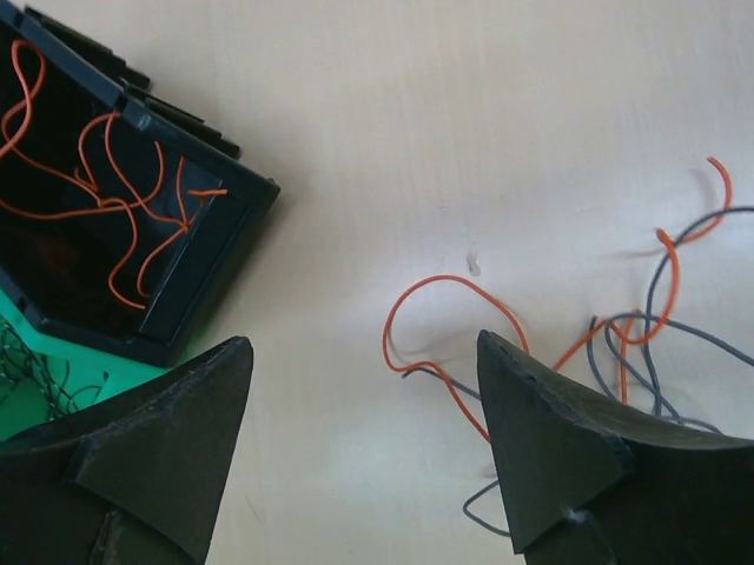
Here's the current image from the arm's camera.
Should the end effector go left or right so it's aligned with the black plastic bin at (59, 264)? left
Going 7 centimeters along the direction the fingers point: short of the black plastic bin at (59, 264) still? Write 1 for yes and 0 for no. 1
